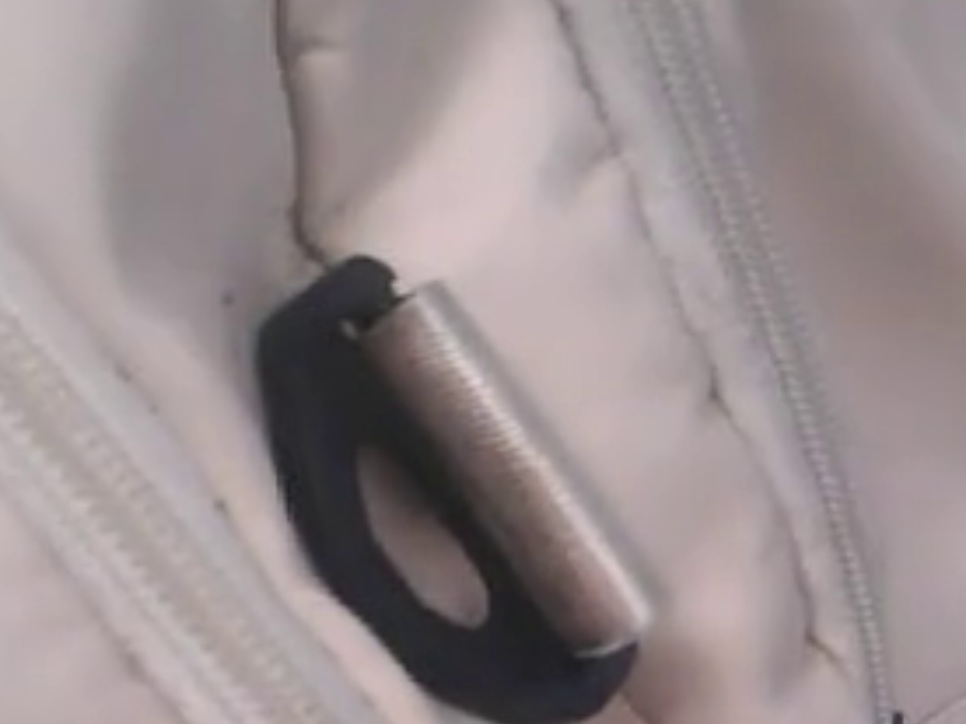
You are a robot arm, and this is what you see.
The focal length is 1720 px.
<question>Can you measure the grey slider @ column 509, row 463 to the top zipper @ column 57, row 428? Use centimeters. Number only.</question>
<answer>4.8</answer>
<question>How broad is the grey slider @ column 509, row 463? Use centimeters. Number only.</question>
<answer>1.1</answer>
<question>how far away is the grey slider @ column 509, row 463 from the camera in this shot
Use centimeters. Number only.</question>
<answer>16.9</answer>
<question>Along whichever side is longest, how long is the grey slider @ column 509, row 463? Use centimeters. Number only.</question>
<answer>4.1</answer>
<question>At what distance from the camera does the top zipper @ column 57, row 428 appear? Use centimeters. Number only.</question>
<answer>13.5</answer>
